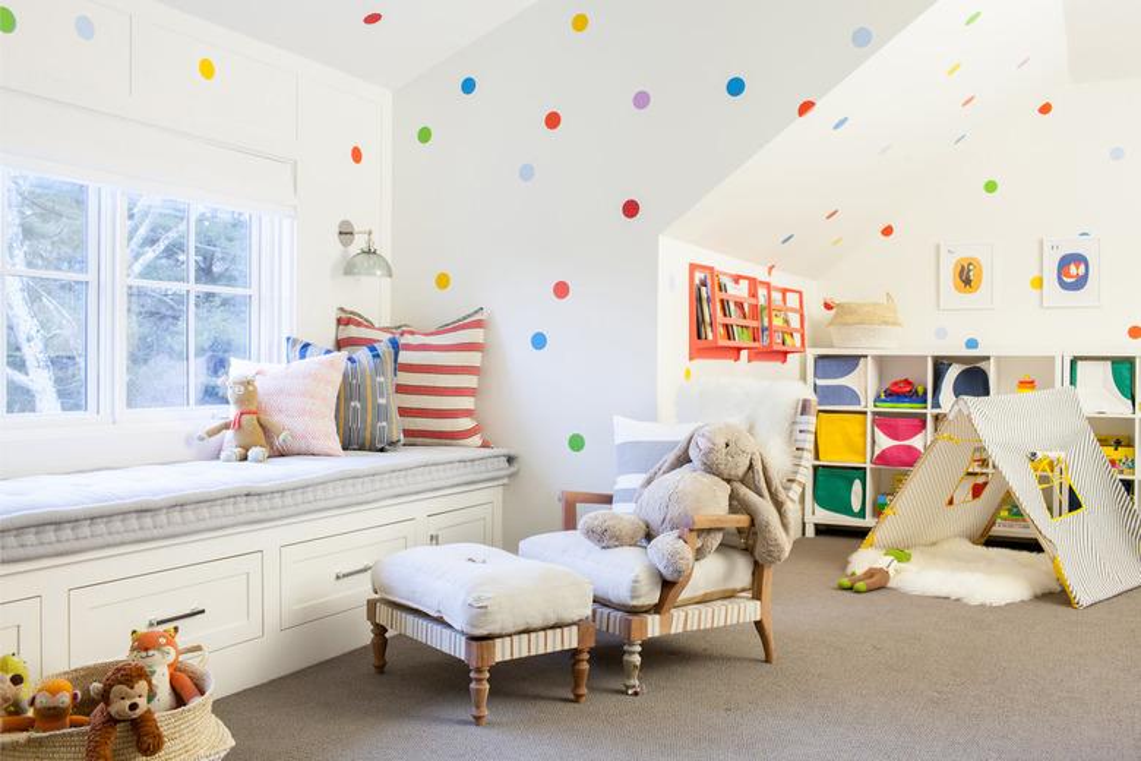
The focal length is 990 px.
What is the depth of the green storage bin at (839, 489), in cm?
509.0
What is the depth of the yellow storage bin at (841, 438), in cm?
511.7
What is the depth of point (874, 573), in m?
3.95
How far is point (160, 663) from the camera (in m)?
2.03
